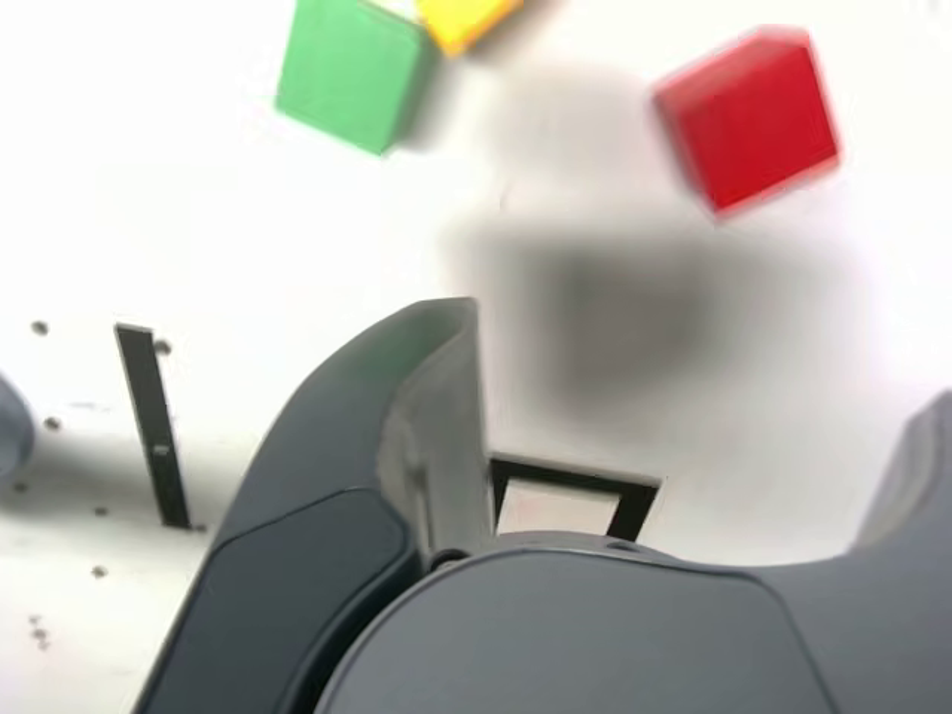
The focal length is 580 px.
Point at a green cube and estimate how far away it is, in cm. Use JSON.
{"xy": [353, 72], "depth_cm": 17.9}
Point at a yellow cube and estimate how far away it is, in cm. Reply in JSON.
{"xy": [466, 23], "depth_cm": 16.8}
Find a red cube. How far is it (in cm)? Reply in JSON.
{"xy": [748, 121], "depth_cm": 17.5}
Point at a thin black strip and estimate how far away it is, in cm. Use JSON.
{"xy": [153, 427], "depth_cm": 32.2}
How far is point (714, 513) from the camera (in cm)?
31.6
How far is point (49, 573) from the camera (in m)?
0.41
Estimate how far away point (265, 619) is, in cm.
6.4
